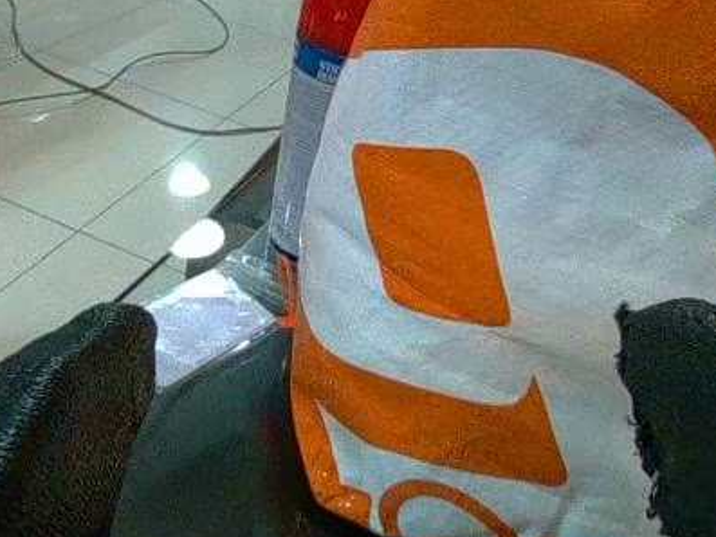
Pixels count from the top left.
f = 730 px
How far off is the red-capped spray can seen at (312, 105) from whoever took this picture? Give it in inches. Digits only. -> 16.2
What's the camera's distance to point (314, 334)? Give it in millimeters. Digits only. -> 314
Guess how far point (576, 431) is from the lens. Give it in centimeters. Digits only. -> 25.3
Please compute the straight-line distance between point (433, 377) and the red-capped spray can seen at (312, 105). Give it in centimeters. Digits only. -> 20.1
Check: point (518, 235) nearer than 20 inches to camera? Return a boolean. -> True
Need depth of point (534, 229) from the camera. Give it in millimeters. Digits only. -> 229
